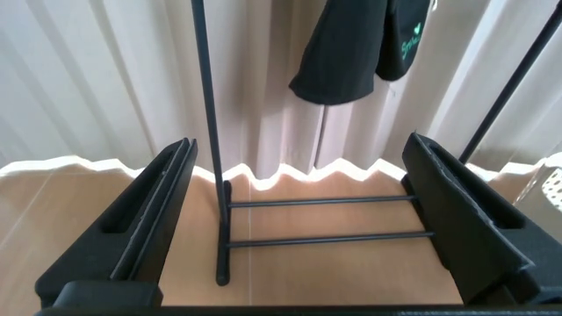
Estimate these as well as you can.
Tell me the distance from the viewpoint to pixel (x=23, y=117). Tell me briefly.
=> 1.021 m or so.
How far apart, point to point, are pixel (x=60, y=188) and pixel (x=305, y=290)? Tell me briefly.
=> Best guess: 1.034 m.
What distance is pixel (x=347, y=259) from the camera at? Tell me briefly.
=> It's roughly 0.971 m from the lens.
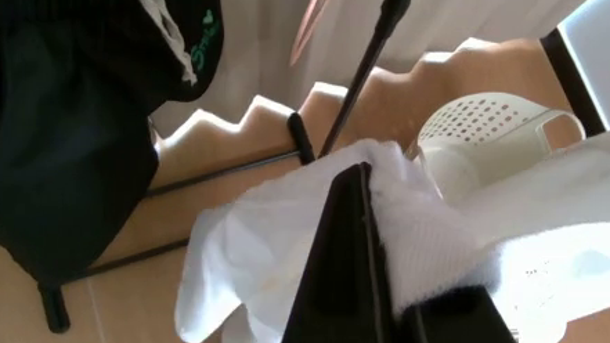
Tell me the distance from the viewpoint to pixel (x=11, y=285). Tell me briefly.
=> 1.203 m or so.
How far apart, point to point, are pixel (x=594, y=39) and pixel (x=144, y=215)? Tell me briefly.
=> Best guess: 1.536 m.
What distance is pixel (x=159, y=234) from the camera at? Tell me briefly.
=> It's roughly 1.286 m from the lens.
